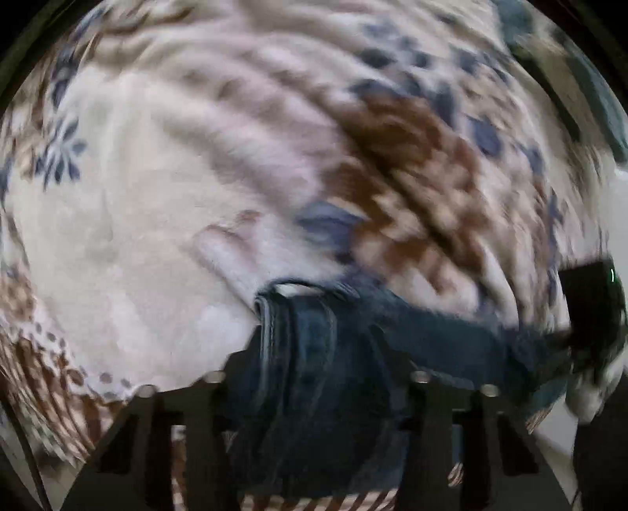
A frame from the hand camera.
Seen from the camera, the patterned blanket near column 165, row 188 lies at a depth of 124mm.
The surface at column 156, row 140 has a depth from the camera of 115mm.
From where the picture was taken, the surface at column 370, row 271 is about 161mm away.
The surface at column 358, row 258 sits 157mm from the camera.
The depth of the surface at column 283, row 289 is 146mm.
